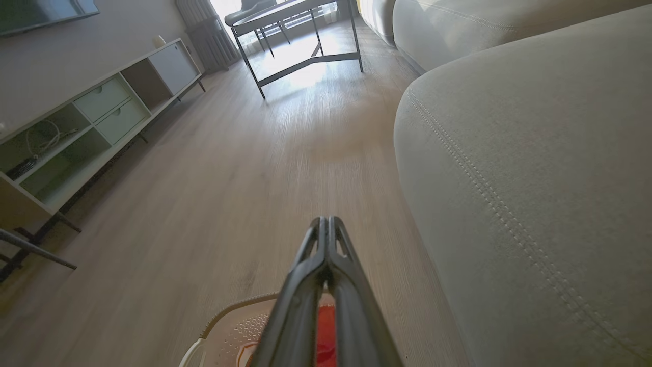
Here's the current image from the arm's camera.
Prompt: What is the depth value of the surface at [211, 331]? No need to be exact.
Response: 16 inches.

